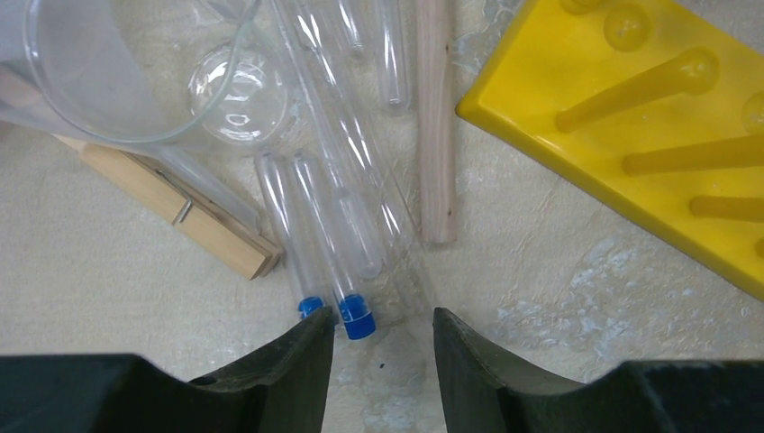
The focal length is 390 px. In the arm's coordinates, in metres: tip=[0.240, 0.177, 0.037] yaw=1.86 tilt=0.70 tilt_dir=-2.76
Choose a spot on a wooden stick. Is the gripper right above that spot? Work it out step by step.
Wooden stick: pixel (437, 118)
Where the gripper would land: (388, 299)
Offset right in the picture ~ 0.022 m
Offset up in the picture ~ 0.078 m
Picture right, in the arm's axes = (cos(yaw), sin(yaw)) = (cos(1.86), sin(1.86)) = (-0.285, 0.958)
Picture up, in the arm's axes = (-sin(yaw), cos(yaw)) = (-0.958, -0.285)
Move = offset right * picture right + offset up * picture up = 0.022 * (-0.285, 0.958) + 0.078 * (-0.958, -0.285) = (-0.081, -0.001) m
Target = tip + move = (0.240, 0.177) + (-0.081, -0.001) = (0.159, 0.176) m
Distance to move = sqrt((-0.081)**2 + (-0.001)**2) = 0.081 m
Lined up (within 0.02 m)? 0.081 >= 0.02, so no
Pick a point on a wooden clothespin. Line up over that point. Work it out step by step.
Wooden clothespin: pixel (172, 199)
Where the gripper would land: (388, 299)
Offset right in the picture ~ -0.086 m
Offset up in the picture ~ 0.045 m
Picture right, in the arm's axes = (cos(yaw), sin(yaw)) = (cos(1.86), sin(1.86)) = (-0.285, 0.958)
Picture up, in the arm's axes = (-sin(yaw), cos(yaw)) = (-0.958, -0.285)
Move = offset right * picture right + offset up * picture up = -0.086 * (-0.285, 0.958) + 0.045 * (-0.958, -0.285) = (-0.019, -0.095) m
Target = tip + move = (0.240, 0.177) + (-0.019, -0.095) = (0.221, 0.082) m
Distance to move = sqrt((-0.019)**2 + (-0.095)**2) = 0.097 m
Lined up to begin with (within 0.02 m)? 0.097 >= 0.02, so no
